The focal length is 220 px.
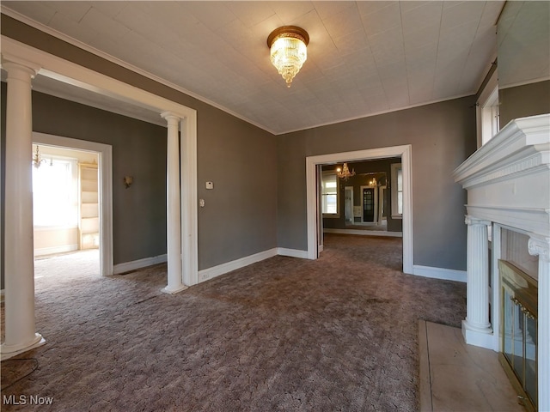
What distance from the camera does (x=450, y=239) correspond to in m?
3.48

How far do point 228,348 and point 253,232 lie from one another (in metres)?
2.71

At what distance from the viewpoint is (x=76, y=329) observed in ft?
7.05

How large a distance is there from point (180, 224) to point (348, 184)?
775cm

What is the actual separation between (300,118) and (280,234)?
2494 millimetres

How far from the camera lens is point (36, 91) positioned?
3111 mm

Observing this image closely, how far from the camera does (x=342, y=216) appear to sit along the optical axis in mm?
8805

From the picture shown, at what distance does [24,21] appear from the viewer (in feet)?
6.16

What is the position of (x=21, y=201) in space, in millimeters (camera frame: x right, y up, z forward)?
(-2058, 38, 1819)

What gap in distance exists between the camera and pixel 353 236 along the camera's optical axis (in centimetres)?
794

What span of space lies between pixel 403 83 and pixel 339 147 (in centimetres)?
156

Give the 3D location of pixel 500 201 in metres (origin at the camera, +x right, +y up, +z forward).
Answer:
(1.31, 0.03, 1.30)

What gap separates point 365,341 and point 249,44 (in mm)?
2951

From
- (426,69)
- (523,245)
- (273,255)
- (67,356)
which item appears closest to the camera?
(523,245)

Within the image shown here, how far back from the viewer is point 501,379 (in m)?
1.48

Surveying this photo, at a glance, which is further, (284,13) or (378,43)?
(378,43)

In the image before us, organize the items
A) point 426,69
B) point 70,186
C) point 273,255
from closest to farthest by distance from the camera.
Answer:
point 426,69, point 273,255, point 70,186

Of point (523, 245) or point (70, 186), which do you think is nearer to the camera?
point (523, 245)

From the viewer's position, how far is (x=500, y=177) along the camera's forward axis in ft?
4.10

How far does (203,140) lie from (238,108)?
872mm

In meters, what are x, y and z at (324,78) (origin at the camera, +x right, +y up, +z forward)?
(0.63, 1.62, 2.85)

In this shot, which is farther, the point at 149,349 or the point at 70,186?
the point at 70,186

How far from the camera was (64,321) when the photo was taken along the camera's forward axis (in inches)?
90.1
